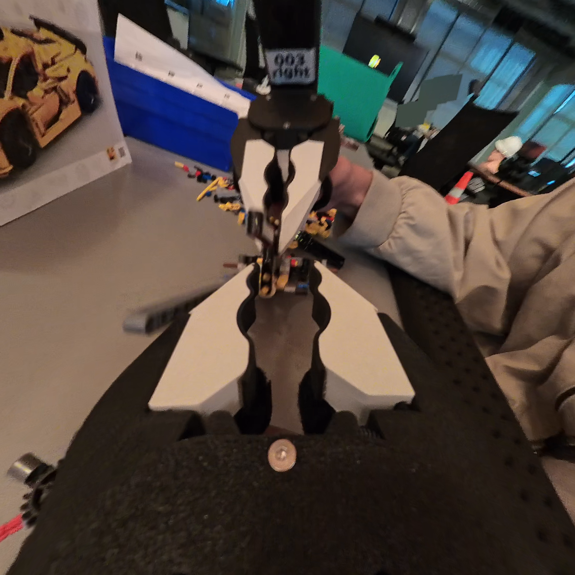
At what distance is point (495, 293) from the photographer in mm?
347

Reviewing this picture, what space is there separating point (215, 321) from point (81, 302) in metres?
0.18

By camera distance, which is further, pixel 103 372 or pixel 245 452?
pixel 103 372

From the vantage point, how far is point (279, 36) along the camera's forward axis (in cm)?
17.3

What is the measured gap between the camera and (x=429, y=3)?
4255 mm

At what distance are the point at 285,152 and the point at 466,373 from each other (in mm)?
295

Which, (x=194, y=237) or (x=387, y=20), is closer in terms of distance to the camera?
(x=194, y=237)

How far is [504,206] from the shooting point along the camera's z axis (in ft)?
1.17

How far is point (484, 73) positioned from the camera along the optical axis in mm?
4791

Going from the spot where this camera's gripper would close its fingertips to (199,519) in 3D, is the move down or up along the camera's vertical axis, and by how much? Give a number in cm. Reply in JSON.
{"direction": "down", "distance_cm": 5.4}

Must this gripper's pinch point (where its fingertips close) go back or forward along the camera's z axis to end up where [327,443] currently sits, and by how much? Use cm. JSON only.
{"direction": "back", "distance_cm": 10.1}

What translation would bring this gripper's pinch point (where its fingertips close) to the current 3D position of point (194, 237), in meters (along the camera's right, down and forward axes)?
(-0.116, -0.048, 0.147)

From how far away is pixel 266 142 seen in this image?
206 millimetres

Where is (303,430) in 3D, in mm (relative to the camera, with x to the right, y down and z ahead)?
(13, 111, 187)

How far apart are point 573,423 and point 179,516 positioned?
1.223 feet

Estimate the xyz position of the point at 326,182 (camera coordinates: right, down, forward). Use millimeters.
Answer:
(35, -92, 213)

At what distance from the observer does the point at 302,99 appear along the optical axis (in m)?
0.21

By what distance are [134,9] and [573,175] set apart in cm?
473.9

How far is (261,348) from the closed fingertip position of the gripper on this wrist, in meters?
0.10

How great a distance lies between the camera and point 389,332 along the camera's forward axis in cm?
8.5

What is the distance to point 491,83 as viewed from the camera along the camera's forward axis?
190.92 inches

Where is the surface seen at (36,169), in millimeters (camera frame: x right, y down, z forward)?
(-250, -117, 240)

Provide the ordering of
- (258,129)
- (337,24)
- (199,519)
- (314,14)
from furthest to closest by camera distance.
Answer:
(337,24) > (258,129) > (314,14) > (199,519)

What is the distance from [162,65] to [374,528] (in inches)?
27.50

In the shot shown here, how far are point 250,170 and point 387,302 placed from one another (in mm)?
255

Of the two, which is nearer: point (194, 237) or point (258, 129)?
point (258, 129)

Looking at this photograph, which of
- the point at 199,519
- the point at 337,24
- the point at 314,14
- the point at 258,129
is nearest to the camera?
the point at 199,519
